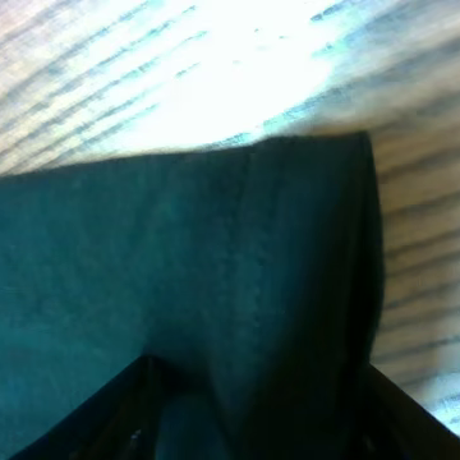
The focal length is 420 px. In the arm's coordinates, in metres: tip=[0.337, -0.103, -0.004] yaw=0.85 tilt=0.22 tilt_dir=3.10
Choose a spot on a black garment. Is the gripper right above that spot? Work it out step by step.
Black garment: at (192, 260)
Going straight down, the gripper lands at: (248, 380)
Error right in the picture ≈ -0.012 m
Error up in the picture ≈ 0.028 m
Picture right, in the arm's axes = (cos(yaw), sin(yaw)) = (cos(0.85), sin(0.85)) = (0.660, 0.751)
Picture up, in the arm's axes = (-sin(yaw), cos(yaw)) = (-0.751, 0.660)
Move = error right × picture right + error up × picture up = -0.012 × (0.660, 0.751) + 0.028 × (-0.751, 0.660) = (-0.029, 0.009) m
New position = tip + move = (0.337, -0.103) + (-0.029, 0.009) = (0.308, -0.094) m
Distance to move = √((-0.029)² + 0.009²) = 0.030 m
Lined up (within 0.02 m)? 0.030 ≥ 0.02, so no
